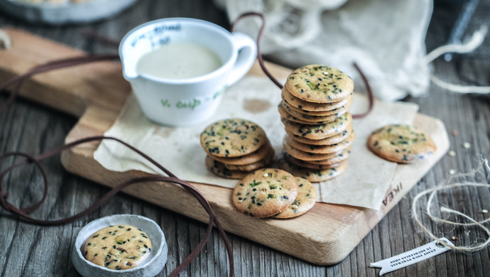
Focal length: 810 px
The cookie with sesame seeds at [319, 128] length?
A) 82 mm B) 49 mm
B
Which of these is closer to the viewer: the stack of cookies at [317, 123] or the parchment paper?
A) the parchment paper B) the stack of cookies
B
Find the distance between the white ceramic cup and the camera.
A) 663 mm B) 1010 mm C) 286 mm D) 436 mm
A
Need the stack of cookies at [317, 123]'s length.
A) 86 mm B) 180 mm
A
